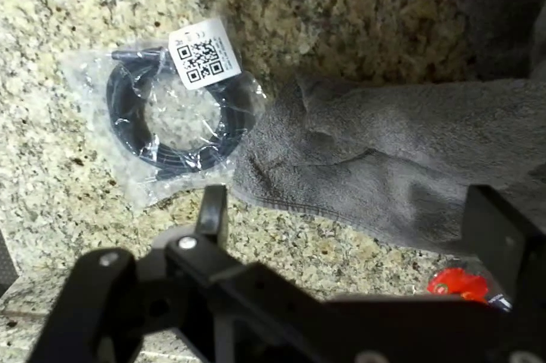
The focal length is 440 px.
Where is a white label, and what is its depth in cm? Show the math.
Position in the image: (205, 54)
Endpoints: (191, 25), (214, 84)
Apparent span = √((214 - 191)² + (84 - 25)²) = 63 px
Actual span ≈ 5.1 cm
Distance = focal length × actual span / apparent span = 440 × 5.1 / 63 = 35.6 cm
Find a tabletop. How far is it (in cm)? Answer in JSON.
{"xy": [31, 94], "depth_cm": 44.5}
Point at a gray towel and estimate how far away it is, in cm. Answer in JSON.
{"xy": [420, 129], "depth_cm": 29.5}
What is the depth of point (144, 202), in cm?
48.4
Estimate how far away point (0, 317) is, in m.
0.48
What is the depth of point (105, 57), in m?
0.41
